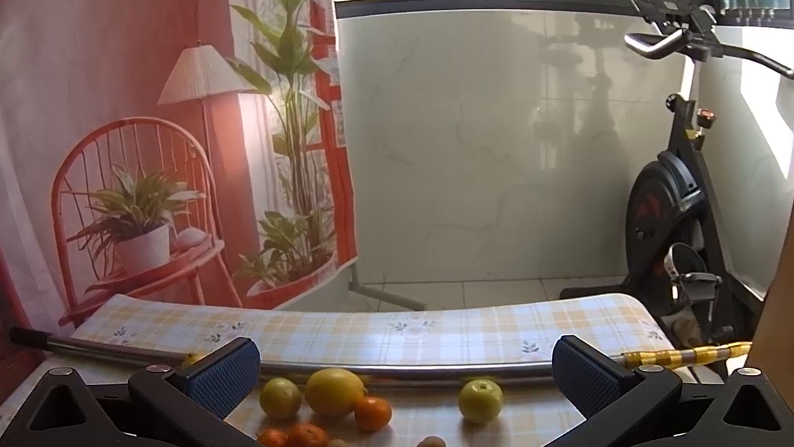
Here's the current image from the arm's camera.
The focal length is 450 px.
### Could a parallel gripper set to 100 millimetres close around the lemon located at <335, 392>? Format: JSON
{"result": true}

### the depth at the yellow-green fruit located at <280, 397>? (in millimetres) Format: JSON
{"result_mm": 441}

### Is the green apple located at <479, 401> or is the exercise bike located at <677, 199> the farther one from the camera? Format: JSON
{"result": "exercise bike"}

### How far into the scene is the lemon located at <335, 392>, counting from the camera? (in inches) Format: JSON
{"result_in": 17.3}

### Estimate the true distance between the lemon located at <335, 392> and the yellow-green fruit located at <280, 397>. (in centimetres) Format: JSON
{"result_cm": 6.0}

